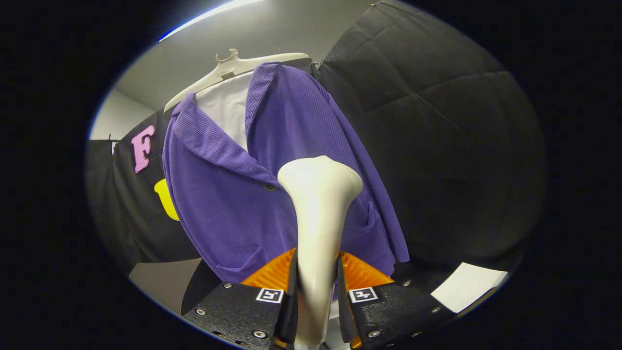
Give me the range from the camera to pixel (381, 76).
49 centimeters.
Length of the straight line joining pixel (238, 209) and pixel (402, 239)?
29 centimeters.
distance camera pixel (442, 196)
46 centimeters.
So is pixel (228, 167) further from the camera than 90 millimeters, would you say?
Yes.
